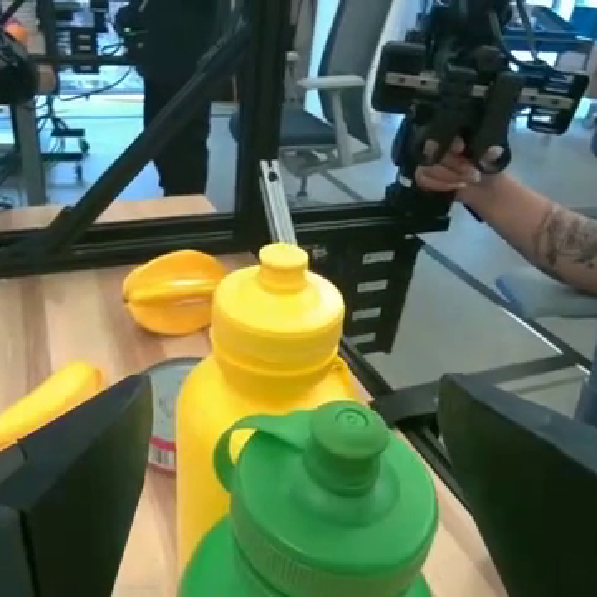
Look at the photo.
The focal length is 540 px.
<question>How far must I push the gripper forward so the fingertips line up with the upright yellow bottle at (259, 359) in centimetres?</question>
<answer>approximately 6.9 centimeters</answer>
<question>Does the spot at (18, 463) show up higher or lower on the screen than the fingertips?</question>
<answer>lower</answer>
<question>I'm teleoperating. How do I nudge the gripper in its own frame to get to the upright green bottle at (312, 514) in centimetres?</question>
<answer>right 0.3 centimeters, down 3.1 centimeters and forward 0.1 centimeters</answer>
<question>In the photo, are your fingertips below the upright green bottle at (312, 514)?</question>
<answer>no</answer>
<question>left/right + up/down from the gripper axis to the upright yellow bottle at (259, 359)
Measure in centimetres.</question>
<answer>left 0.8 centimeters and down 2.5 centimeters</answer>
